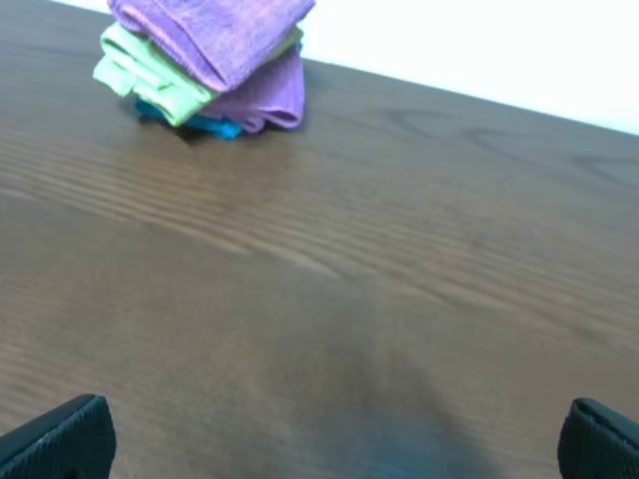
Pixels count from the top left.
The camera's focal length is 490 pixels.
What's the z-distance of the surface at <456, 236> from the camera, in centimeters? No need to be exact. Close to 37cm.
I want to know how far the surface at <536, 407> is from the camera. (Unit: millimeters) The surface at <536, 407> sits about 269mm away.
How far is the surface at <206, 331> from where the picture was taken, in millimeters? The camera is 280mm from the surface at <206, 331>.
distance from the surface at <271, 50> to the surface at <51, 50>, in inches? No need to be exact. Straight line: 11in.
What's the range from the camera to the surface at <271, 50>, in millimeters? I'd estimate 393mm.
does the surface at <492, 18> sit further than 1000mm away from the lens no
